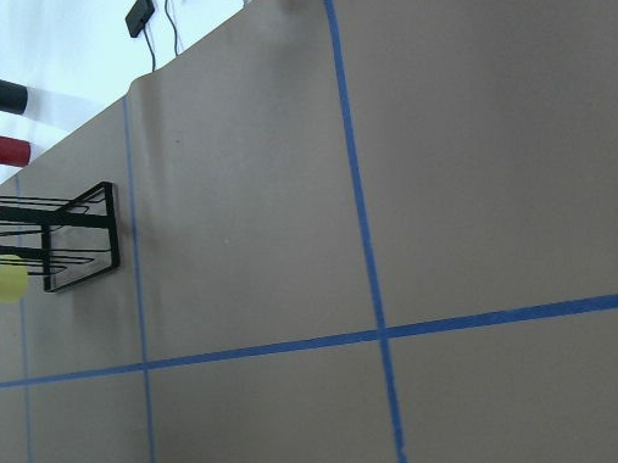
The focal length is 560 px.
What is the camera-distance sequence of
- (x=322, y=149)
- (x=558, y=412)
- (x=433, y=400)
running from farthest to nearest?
(x=322, y=149), (x=433, y=400), (x=558, y=412)

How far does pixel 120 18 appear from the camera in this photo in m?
1.088

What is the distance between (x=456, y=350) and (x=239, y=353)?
27.4 centimetres

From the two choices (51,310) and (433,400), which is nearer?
(433,400)

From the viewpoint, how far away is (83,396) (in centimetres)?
88.3

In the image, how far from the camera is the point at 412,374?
488mm

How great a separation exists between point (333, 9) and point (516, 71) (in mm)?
219

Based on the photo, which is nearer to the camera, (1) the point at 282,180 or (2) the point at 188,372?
(1) the point at 282,180

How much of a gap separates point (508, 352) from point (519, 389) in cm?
2.8

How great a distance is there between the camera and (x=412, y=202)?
1.648 feet

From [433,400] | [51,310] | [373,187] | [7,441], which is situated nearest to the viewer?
[433,400]

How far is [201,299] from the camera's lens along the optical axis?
2.284ft

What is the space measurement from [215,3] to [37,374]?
2.315 feet

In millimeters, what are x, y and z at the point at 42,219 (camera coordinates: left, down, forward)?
(363, -15, 773)

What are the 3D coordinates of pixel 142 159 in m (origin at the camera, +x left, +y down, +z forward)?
(0.238, -0.103, 0.810)

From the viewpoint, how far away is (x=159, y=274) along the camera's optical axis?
2.503 ft

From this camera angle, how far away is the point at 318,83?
0.590 metres

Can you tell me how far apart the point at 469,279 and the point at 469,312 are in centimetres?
2.7

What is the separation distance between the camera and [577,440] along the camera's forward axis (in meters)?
0.394

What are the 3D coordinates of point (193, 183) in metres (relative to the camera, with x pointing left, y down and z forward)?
(0.148, -0.061, 0.724)

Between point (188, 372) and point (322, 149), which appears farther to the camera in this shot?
point (188, 372)

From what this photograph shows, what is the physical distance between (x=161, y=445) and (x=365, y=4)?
589 millimetres

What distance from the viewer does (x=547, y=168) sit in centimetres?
42.5
